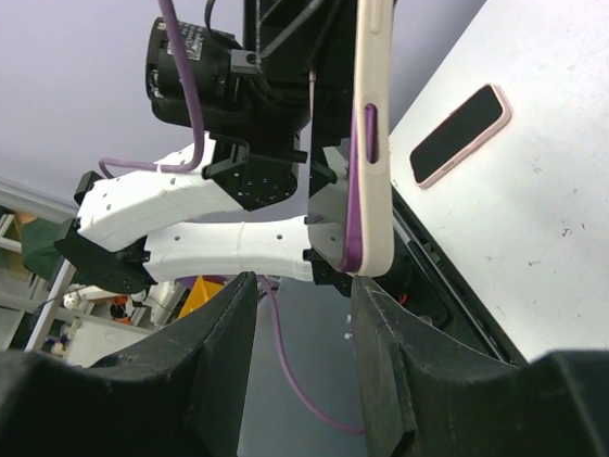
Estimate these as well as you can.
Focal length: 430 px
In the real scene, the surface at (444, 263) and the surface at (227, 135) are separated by 31.8 cm, point to point.
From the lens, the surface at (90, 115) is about 64.0 cm away.
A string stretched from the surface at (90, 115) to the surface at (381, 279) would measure 48.9 cm.
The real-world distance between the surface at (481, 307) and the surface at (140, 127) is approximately 54.5 cm.
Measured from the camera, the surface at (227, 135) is 32.4 cm away.
